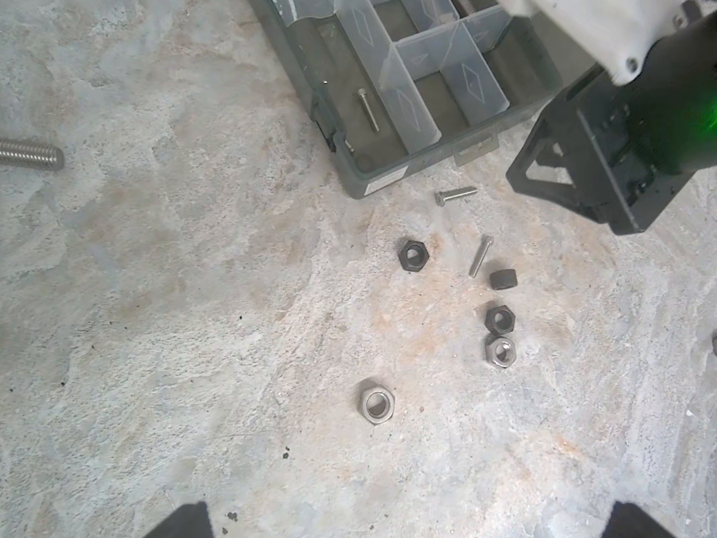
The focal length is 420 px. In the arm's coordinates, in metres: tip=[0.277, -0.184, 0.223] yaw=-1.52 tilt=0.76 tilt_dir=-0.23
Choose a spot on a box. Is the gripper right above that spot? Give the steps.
Box: pixel (393, 178)
Spot straight below the gripper: (328, 439)
Offset right in the picture ≈ 0.037 m
Offset up in the picture ≈ 0.173 m
Picture right, in the arm's axes = (cos(yaw), sin(yaw)) = (cos(-1.52), sin(-1.52)) = (0.051, -0.999)
Picture up, in the arm's axes = (-sin(yaw), cos(yaw)) = (0.999, 0.051)
Move = offset right * picture right + offset up * picture up = 0.037 * (0.051, -0.999) + 0.173 * (0.999, 0.051) = (0.175, -0.028) m
Target = tip + move = (0.277, -0.184) + (0.175, -0.028) = (0.452, -0.212) m
Distance to move = sqrt(0.175^2 + (-0.028)^2) = 0.177 m
Lined up (within 0.02 m)? 0.177 >= 0.02, so no
